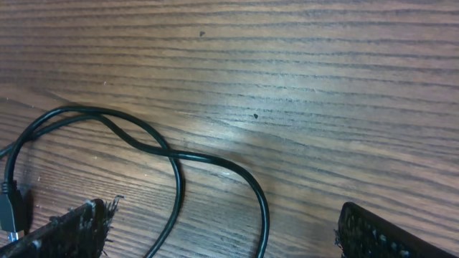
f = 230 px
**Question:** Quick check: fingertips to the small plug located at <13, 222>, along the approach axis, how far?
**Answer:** Approximately 4.7cm.

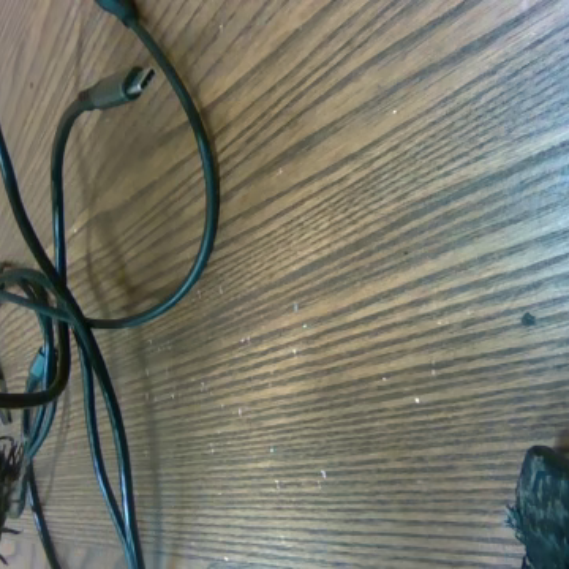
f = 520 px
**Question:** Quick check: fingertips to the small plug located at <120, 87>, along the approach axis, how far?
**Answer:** Approximately 15.5cm.

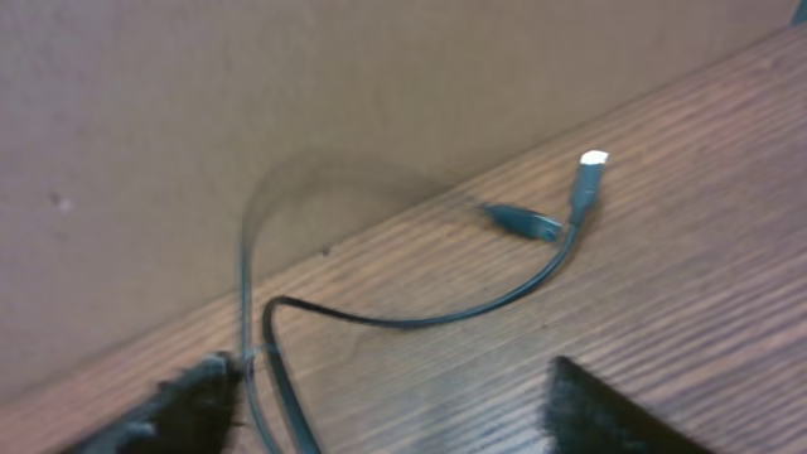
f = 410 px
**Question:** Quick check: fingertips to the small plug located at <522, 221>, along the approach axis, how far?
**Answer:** Approximately 15.4cm.

